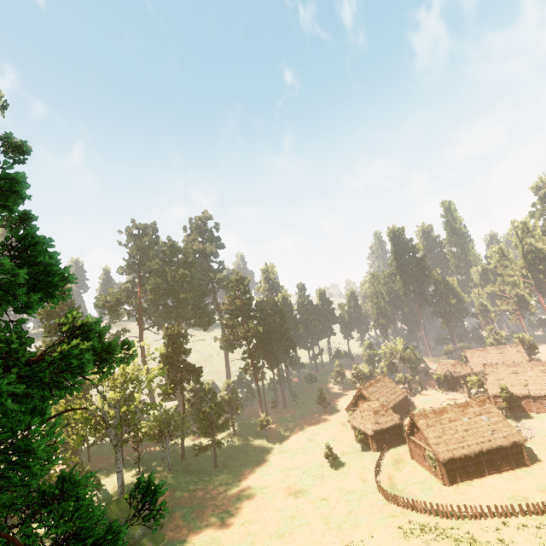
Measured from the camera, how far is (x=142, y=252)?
233ft

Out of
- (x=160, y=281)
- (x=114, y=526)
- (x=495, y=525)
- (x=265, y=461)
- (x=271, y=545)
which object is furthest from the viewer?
(x=160, y=281)

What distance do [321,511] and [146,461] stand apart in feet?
116

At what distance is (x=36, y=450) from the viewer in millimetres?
5504

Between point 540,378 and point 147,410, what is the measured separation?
6770cm

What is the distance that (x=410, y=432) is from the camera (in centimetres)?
4303

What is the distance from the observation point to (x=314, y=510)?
34031 millimetres

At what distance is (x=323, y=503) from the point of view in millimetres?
34969

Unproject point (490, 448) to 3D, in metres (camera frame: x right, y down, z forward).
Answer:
(29.29, 23.56, 36.69)

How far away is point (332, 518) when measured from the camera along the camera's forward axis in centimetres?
3203

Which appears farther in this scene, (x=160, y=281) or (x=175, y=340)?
(x=160, y=281)

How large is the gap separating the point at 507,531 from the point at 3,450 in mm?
36775

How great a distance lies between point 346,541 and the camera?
28.0 m

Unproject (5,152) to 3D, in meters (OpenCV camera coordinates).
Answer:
(-13.08, -5.90, 13.35)

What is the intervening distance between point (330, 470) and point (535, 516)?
24.6 metres

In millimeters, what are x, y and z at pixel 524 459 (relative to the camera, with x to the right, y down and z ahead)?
(33937, 25179, 36875)

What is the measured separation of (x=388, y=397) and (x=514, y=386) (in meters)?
22.3

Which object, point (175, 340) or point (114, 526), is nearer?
point (114, 526)

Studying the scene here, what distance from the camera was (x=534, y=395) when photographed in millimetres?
48969

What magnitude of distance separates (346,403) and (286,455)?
27589mm

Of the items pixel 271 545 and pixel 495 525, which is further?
pixel 271 545

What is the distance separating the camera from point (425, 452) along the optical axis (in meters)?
39.5

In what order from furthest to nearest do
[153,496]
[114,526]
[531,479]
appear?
1. [531,479]
2. [153,496]
3. [114,526]
